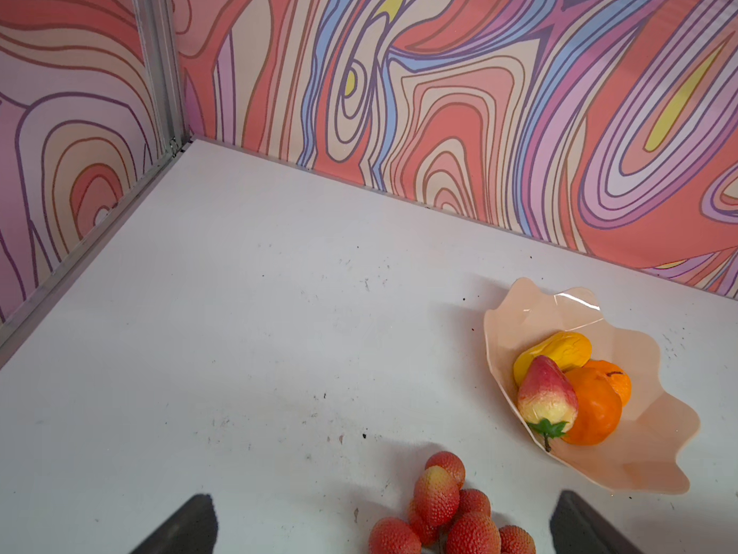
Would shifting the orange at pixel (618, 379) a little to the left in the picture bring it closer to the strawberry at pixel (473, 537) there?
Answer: Yes.
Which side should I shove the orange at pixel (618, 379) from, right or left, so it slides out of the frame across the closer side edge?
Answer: Left.
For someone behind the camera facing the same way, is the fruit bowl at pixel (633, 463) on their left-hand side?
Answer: No.
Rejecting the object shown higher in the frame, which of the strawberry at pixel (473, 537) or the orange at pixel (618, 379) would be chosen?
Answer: The strawberry.
